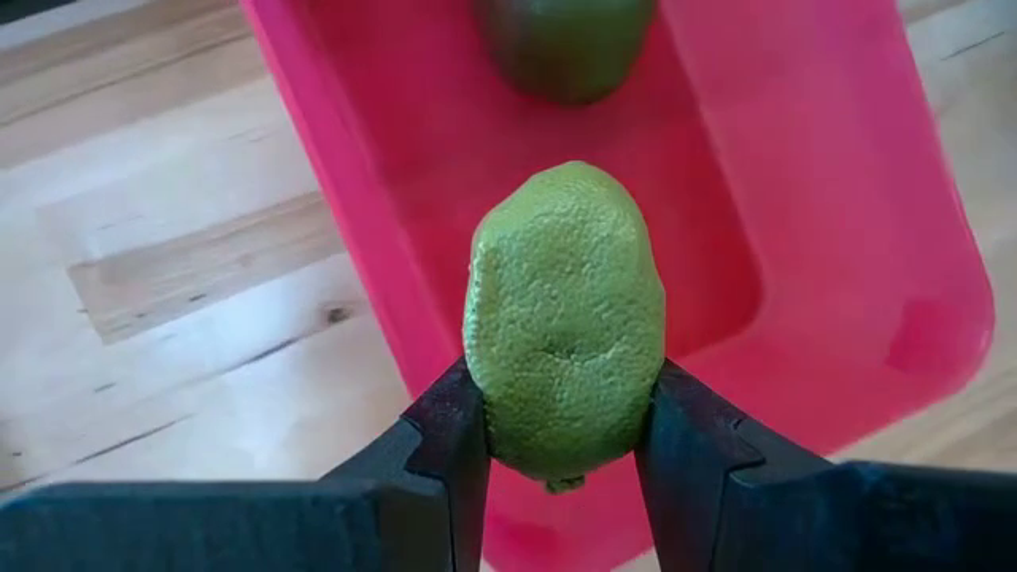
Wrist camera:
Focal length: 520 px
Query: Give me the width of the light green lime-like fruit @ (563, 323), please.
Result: About 3.4 centimeters.
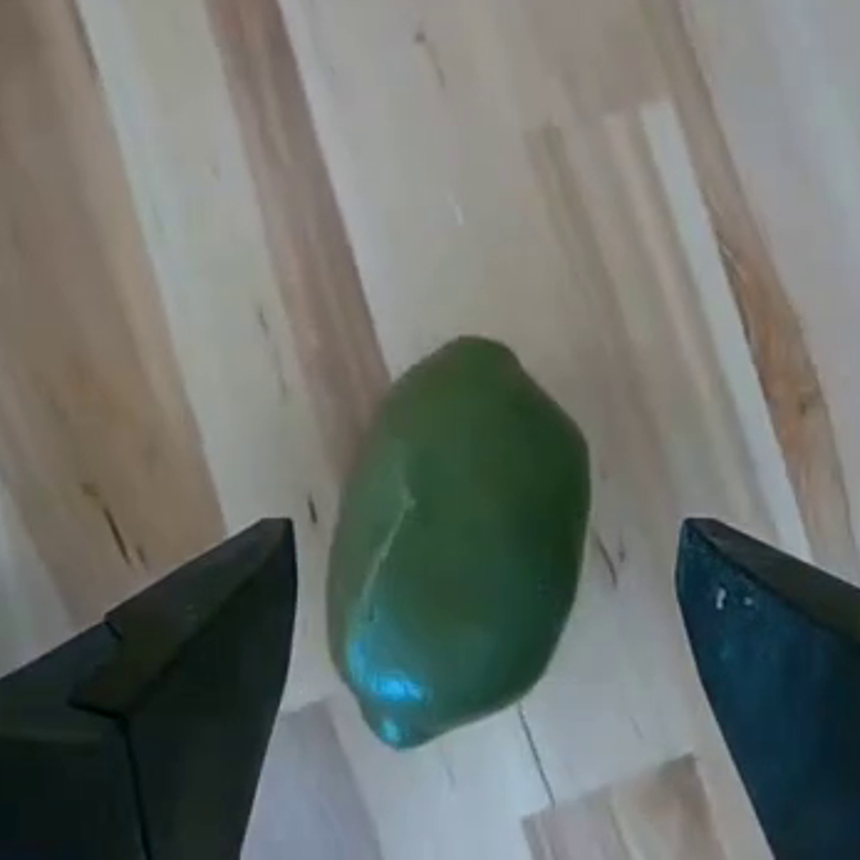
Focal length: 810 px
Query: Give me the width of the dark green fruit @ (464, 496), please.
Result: About 4.4 centimeters.
